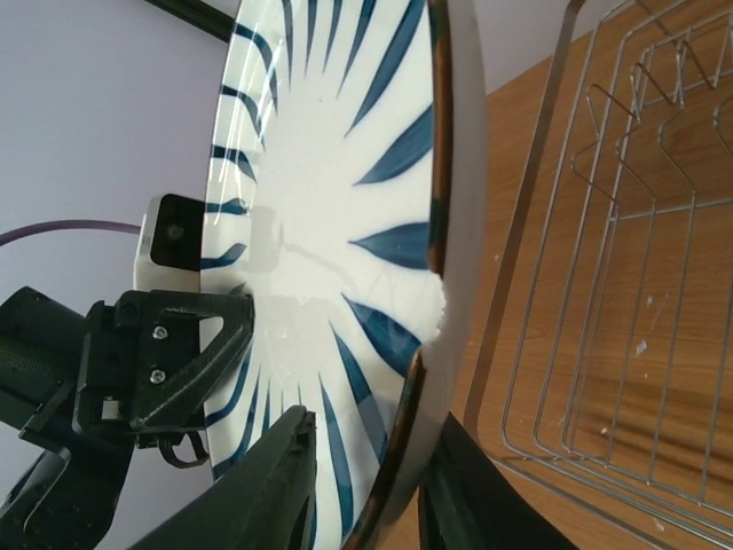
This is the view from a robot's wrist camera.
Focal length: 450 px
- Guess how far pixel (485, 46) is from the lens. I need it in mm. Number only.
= 607
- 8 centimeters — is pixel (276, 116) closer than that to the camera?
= No
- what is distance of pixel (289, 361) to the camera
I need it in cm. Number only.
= 14.4
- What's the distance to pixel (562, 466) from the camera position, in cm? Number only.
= 36.9
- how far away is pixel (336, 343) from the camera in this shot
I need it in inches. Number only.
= 4.5
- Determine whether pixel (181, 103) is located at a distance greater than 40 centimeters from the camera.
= Yes
